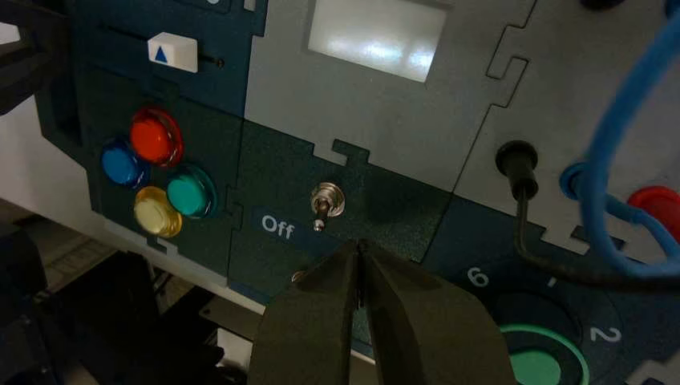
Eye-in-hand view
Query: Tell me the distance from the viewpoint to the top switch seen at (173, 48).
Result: 0.146 metres
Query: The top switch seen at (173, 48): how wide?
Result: 0.015 metres
